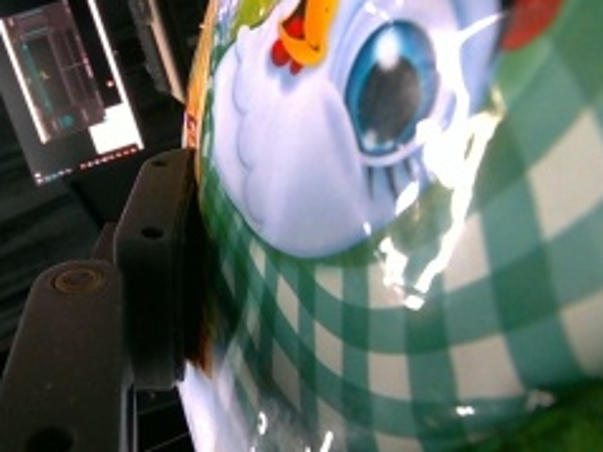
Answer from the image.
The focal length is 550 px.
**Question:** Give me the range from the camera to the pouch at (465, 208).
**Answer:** around 2.2 inches

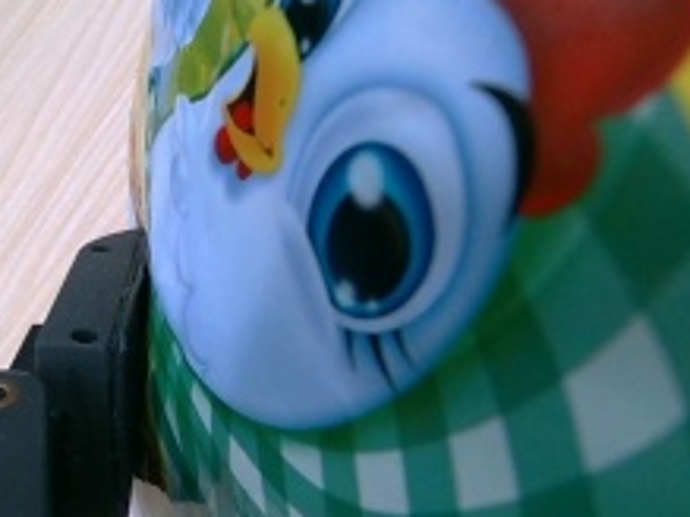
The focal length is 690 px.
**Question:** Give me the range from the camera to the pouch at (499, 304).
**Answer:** around 2.1 inches

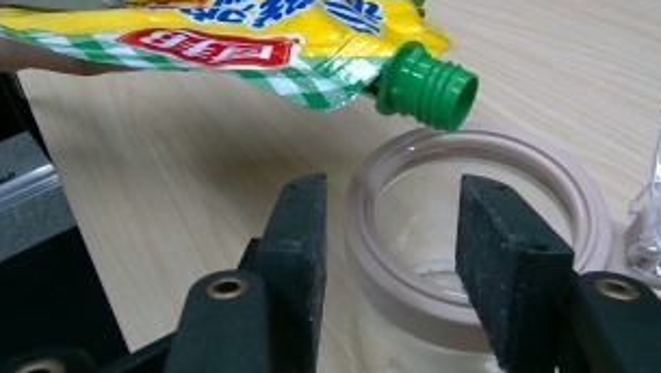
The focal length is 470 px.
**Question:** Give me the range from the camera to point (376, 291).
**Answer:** around 5.2 inches

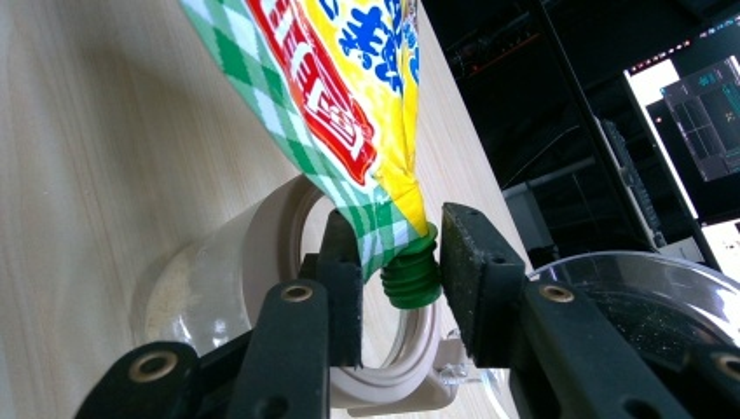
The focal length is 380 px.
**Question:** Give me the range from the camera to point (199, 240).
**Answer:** around 7.1 inches

